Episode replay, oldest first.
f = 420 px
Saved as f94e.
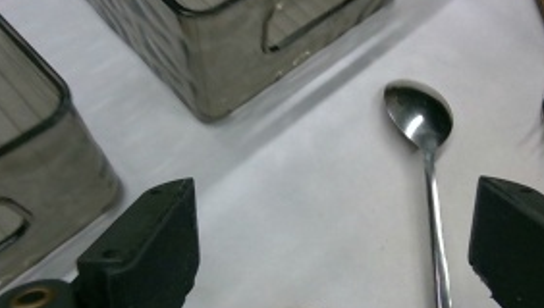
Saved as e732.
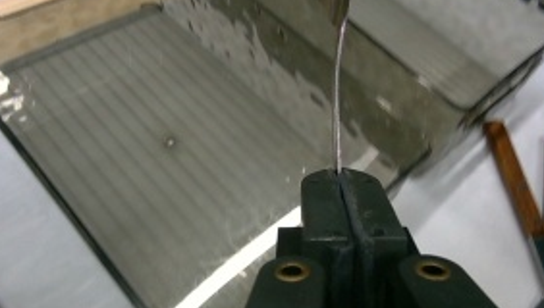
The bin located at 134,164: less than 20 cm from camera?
Nope

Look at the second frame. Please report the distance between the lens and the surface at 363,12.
The distance between the lens and the surface at 363,12 is 38.7 cm.

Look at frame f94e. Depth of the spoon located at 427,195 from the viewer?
The distance from the camera to the spoon located at 427,195 is 20.3 cm.

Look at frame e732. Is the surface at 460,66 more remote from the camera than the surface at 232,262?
Yep

